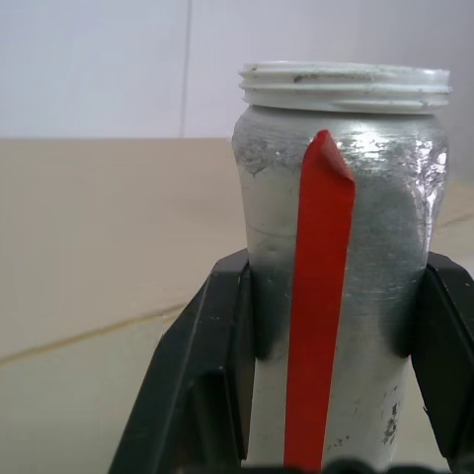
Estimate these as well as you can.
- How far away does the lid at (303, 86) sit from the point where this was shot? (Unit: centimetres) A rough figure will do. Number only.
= 7
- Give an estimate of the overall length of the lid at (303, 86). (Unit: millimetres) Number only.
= 38
